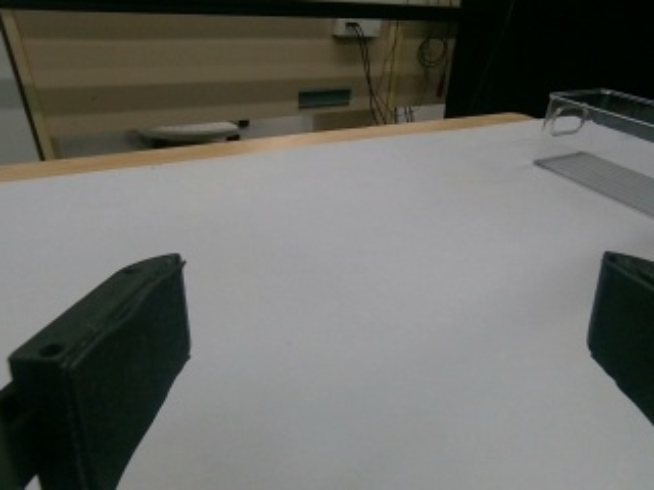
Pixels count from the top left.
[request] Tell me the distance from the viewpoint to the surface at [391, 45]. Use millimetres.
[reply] 1612 mm.
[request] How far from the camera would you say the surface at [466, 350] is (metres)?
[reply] 0.23 m.
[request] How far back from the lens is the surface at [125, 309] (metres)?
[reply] 0.07 m.
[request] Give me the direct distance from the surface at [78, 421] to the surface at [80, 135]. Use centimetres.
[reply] 158 cm.
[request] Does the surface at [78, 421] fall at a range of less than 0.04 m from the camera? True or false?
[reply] False.
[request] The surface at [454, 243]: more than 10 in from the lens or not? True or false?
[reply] True.
